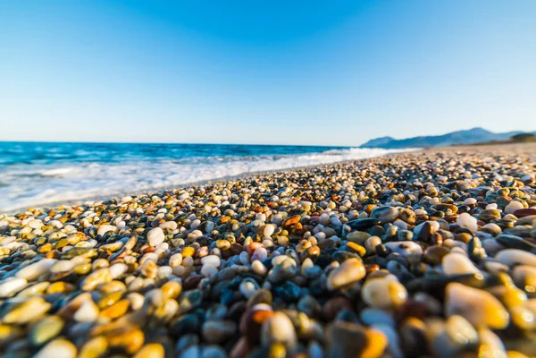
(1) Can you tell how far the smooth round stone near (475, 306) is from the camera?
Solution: 4.5 inches
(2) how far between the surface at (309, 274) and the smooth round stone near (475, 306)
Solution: 2.8 inches
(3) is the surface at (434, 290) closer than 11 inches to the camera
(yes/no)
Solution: yes
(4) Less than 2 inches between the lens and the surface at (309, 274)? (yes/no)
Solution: no
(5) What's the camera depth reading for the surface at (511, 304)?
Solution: 4.5 inches
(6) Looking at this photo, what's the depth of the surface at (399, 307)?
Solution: 4.6 inches
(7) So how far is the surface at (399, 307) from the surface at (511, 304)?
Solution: 1.9 inches
